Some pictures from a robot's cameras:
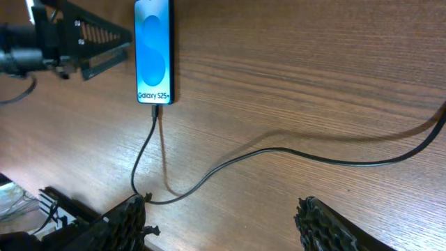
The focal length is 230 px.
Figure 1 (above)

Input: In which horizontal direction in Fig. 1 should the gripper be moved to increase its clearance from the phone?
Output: Right.
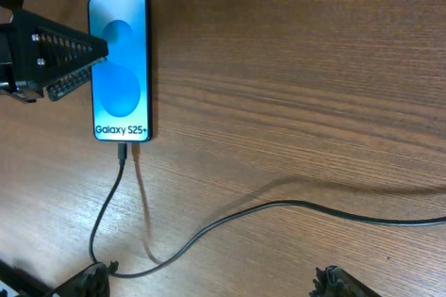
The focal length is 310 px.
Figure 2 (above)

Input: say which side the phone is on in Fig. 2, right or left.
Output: Left.
